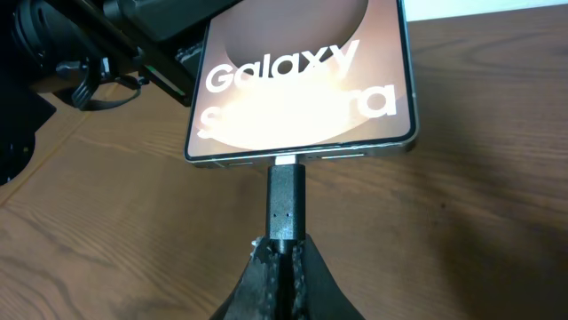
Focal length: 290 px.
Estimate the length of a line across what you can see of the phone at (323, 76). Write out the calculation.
True span ~ 7.7 cm
Opposite edges: (196, 86), (411, 70)
Span in pixels = sqrt((411 - 196)**2 + (86 - 70)**2) = 216 px
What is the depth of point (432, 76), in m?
0.40
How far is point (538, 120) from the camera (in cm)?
30.4
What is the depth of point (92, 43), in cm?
13.6
